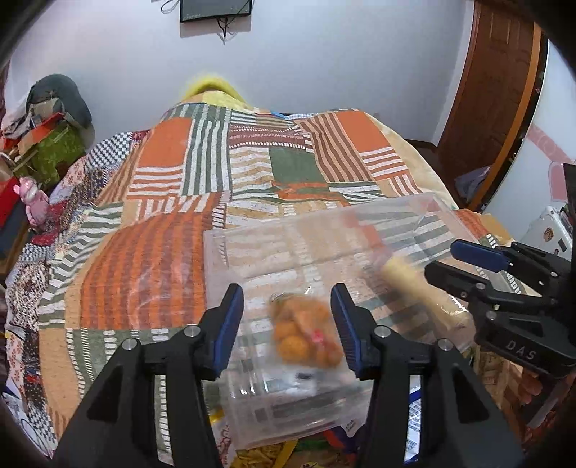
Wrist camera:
Query: I'd like the distance from the camera to the patchwork quilt near (173,151). Measure in inches. Format: JSON
Result: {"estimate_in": 17.4}
Query: Kindly provide the distance between the point at (210,322) and the point at (187,262). Measure in inches. Format: JSON
Result: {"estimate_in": 6.2}
Query: closest to cam between the point at (204,370) and the point at (131,128)? Format: JSON
Result: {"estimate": "point at (204,370)"}
